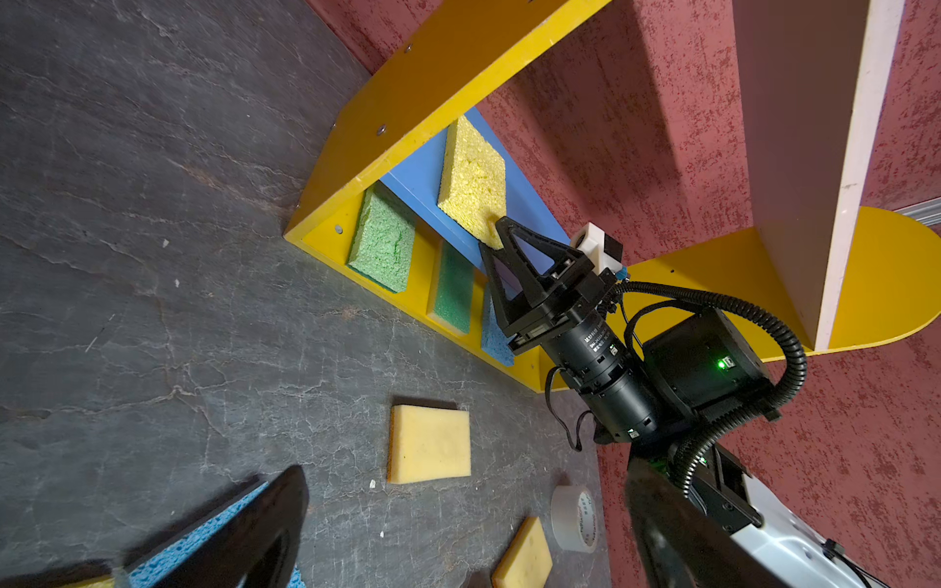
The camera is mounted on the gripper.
Q1. Along the line the hand is pointing, how far ahead of the fingertips does the green sponge near (380, 254) lie?
A) 13.9 centimetres
B) 29.0 centimetres
A1. B

Q2. Are my finger tips less than 10 centimetres off from the pale blue sponge near (161, 564)?
A) Yes
B) No
A2. B

Q3. Say whether the arm needs to shift left or right to align with the green sponge near (380, 254).
A) right
B) left
A3. B

